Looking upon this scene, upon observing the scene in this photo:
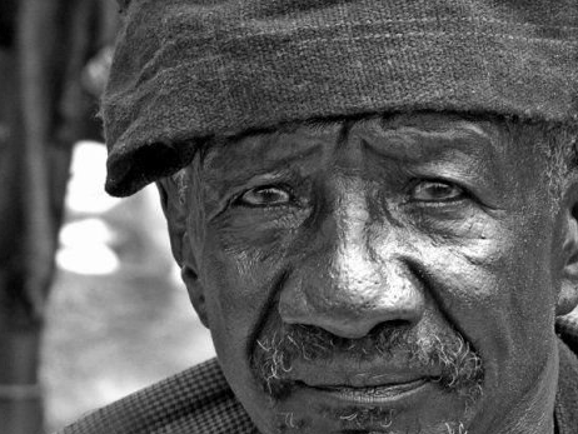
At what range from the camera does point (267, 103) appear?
5.45 feet

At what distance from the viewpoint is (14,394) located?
389cm

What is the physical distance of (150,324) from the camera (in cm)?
466

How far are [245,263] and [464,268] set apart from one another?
0.22 m

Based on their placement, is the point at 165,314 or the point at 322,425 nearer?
the point at 322,425

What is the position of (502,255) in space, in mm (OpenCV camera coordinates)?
(205, 37, 1713)

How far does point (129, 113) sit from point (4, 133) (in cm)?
195

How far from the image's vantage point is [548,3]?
5.49 ft

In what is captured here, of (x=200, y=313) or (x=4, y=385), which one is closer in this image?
(x=200, y=313)

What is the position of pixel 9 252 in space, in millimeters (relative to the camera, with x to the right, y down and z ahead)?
(-586, 73, 3736)

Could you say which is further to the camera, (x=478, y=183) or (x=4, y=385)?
(x=4, y=385)

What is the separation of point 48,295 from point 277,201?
2.18m

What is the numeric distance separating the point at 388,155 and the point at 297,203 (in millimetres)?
106

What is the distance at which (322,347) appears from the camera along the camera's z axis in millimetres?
1653

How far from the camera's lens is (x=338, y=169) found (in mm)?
1676

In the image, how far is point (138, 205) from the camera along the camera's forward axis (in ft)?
16.6

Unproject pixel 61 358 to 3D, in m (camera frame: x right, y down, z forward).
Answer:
(-0.57, 0.36, 4.50)

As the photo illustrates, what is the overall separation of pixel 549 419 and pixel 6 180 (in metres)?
2.03

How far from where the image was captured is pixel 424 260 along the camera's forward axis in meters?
1.66

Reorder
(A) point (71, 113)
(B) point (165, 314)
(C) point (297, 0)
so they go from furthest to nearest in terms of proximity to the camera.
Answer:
1. (B) point (165, 314)
2. (A) point (71, 113)
3. (C) point (297, 0)

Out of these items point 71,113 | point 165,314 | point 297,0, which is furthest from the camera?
point 165,314

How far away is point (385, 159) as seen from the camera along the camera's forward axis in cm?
167

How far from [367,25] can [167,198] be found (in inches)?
16.1
